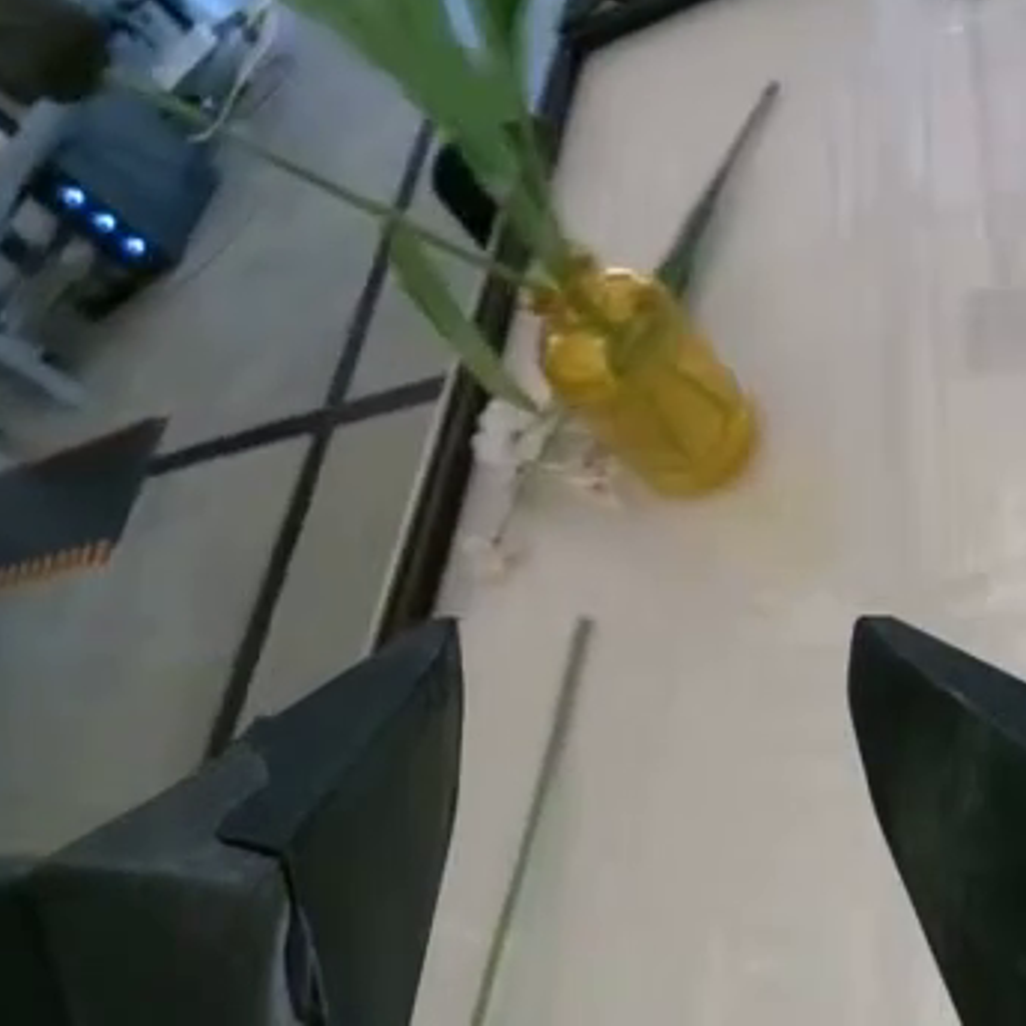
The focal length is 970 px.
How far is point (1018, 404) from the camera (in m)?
0.391
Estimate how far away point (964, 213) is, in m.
0.455
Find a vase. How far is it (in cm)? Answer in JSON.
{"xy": [639, 380], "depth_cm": 40.0}
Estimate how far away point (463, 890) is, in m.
0.420
